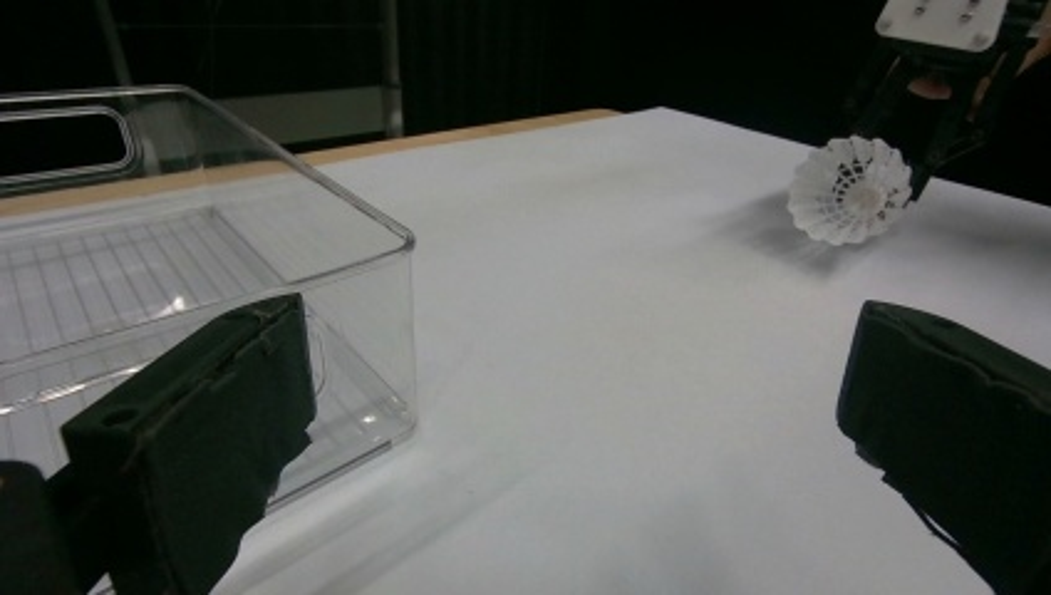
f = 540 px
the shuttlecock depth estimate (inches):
13
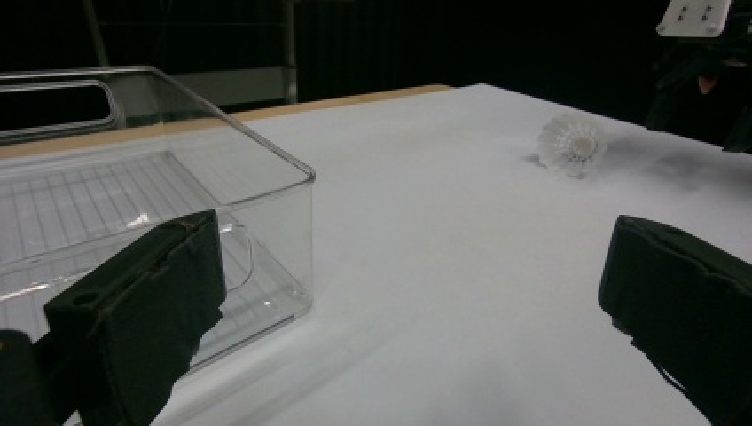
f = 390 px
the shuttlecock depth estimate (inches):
16
